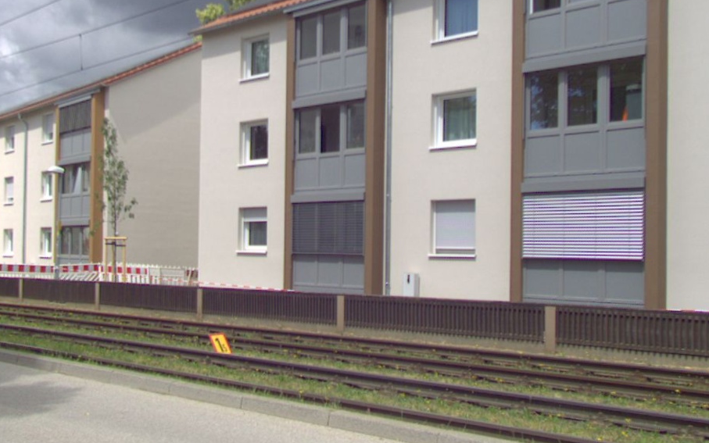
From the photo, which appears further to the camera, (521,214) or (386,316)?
(521,214)

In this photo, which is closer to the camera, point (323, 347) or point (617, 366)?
point (617, 366)

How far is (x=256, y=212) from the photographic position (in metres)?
23.9

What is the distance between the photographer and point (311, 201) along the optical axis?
70.7 feet

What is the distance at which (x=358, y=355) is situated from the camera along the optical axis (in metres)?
11.1

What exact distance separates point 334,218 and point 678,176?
10.0m

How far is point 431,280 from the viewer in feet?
64.8

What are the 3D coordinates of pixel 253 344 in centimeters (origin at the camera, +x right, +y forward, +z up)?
(-162, 1238, -192)

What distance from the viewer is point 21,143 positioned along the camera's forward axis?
37.0 meters

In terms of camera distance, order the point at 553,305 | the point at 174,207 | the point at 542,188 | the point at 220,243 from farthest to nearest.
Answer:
the point at 174,207, the point at 220,243, the point at 542,188, the point at 553,305

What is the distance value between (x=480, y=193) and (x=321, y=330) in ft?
20.6

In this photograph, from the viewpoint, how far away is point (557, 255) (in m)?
17.3

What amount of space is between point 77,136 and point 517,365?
83.5ft

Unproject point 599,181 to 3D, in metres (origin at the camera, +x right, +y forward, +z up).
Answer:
(5.00, 16.70, 0.79)

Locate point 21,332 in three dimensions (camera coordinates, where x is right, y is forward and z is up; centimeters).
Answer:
(-617, 1387, -200)

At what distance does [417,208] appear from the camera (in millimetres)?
20104

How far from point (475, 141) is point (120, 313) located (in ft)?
31.5

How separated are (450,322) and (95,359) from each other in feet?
18.7

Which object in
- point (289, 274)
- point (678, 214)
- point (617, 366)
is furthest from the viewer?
point (289, 274)

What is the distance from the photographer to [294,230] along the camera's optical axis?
22134 mm

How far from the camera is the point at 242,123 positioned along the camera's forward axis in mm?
24139

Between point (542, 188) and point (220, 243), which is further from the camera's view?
point (220, 243)

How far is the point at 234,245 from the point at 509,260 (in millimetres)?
9264
